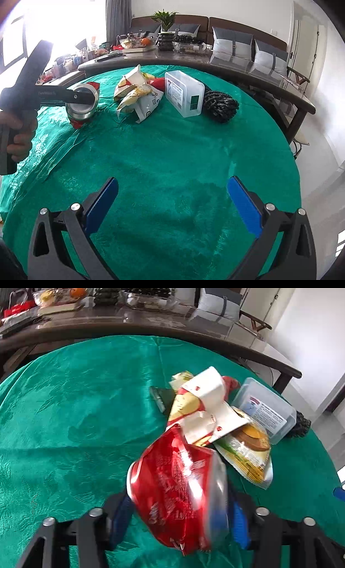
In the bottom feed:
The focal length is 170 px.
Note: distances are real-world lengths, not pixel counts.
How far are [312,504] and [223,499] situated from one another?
192mm

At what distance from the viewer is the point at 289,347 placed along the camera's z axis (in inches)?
75.85

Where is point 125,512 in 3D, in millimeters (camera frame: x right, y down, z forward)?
(-26, 46, 82)

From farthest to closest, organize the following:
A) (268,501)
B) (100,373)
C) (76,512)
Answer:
(100,373), (268,501), (76,512)

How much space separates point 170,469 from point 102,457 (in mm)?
77

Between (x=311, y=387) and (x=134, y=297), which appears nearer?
(x=134, y=297)

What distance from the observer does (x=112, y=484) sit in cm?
12.6

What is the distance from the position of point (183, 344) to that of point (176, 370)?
0.463 feet

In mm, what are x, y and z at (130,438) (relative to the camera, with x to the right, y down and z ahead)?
(-41, 11, 162)

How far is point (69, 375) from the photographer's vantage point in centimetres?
20.7

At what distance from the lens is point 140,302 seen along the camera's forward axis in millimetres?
465

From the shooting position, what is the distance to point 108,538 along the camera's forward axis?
5.9 centimetres

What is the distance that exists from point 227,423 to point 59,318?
0.52 meters

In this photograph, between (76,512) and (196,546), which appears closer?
(196,546)

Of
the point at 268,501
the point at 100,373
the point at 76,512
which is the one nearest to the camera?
the point at 76,512

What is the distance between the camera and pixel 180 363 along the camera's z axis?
30.4cm

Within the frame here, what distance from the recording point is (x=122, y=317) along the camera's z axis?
0.38m

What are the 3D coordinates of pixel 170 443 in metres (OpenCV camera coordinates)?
(-0.002, 0.009, 0.103)

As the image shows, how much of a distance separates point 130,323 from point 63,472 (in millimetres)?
364

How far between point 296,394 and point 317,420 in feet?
1.59

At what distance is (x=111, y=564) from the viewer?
3.26 inches

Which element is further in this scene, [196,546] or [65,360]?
[65,360]

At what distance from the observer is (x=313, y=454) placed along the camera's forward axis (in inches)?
9.35
